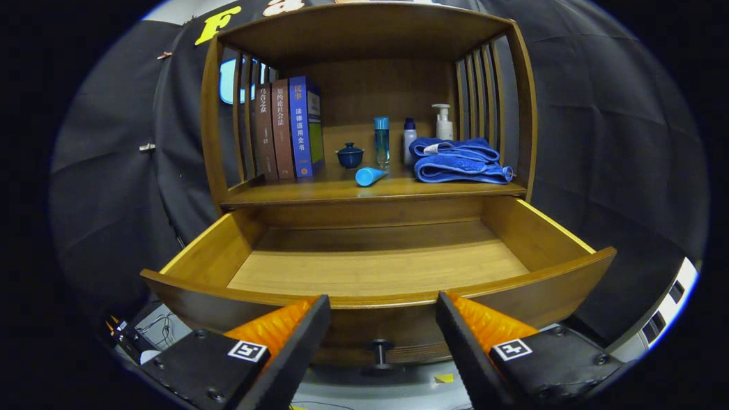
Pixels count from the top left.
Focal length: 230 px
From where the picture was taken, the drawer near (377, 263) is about 35.2 cm away.
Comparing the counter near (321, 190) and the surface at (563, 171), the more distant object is the surface at (563, 171).
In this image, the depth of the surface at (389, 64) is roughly 53.7 cm.
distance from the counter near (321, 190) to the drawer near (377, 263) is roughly 16.4 cm
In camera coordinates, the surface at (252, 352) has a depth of 6.4 cm.
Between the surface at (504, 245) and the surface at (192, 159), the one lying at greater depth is the surface at (192, 159).
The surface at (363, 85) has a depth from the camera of 56.5 cm.
